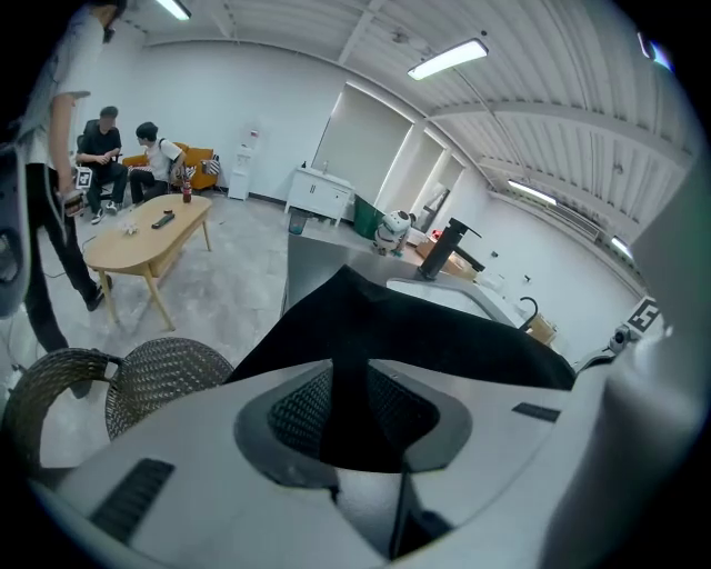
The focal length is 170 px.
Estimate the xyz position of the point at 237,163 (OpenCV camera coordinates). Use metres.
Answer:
(-1.859, -1.902, 2.065)

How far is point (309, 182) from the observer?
2483mm

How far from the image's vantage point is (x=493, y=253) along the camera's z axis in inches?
157.41

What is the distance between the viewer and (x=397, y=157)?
10.013 ft

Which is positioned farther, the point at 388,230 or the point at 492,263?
the point at 492,263

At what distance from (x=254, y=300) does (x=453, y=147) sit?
494.6 centimetres

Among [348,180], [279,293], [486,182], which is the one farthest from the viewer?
[486,182]

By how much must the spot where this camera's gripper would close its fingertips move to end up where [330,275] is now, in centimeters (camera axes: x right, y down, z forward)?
(-4.6, -6.4, 18.0)

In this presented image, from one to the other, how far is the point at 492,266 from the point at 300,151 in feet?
18.150

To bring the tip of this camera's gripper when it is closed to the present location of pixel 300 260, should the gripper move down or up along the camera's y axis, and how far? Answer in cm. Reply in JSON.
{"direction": "up", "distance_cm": 9.0}

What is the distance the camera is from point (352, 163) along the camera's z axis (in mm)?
2959

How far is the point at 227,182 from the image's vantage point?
2.395 metres

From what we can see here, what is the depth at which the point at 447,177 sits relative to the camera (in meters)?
3.618

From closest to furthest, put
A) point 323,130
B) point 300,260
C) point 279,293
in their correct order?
1. point 300,260
2. point 279,293
3. point 323,130

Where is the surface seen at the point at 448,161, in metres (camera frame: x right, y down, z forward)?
(2.323, -2.906, 3.234)

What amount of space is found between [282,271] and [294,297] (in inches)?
54.99

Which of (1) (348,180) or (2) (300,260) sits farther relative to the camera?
(1) (348,180)

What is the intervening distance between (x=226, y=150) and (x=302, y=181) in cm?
156.8

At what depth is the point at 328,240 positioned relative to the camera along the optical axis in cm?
247.7

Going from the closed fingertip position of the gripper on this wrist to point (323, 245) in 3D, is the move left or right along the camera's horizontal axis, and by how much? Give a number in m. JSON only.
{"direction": "left", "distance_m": 0.073}

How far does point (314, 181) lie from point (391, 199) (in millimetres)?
1935

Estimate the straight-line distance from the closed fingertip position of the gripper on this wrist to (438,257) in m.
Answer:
0.438

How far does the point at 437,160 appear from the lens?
3258mm

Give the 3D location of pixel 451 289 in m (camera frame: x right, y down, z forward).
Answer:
(0.340, 0.028, 0.526)

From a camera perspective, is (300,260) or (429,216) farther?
(429,216)

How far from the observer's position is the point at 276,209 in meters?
2.696

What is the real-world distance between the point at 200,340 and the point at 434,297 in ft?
3.719
